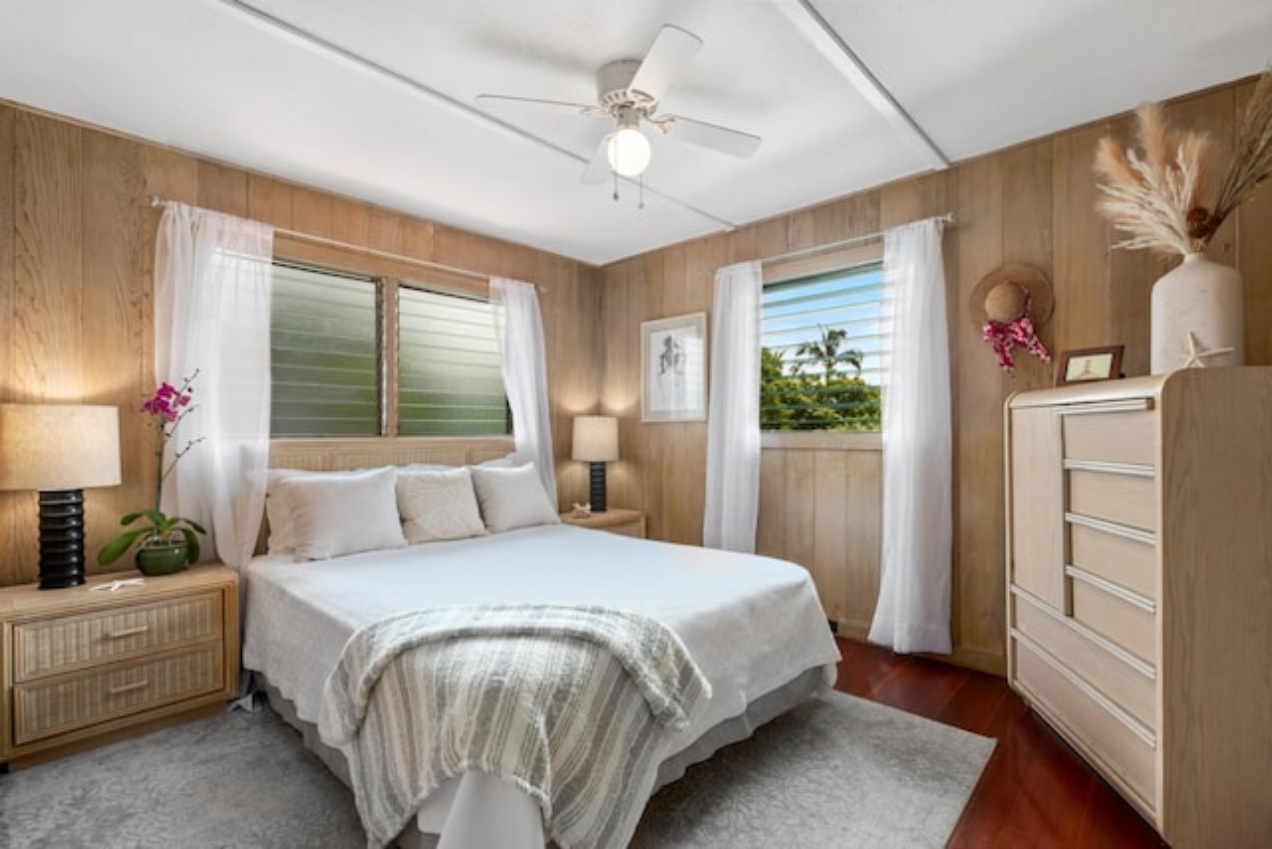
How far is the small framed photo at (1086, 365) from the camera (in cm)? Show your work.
Opposite edges: (1057, 369), (1122, 361)
Actual size ~ 26.1 cm
Size in pixels = sqrt((1122 - 1057)**2 + (369 - 361)**2) = 65 px
Focal length ~ 600 px
Depth = focal length * actual size / size in pixels = 600 * 26.1 / 65 = 240.9 cm
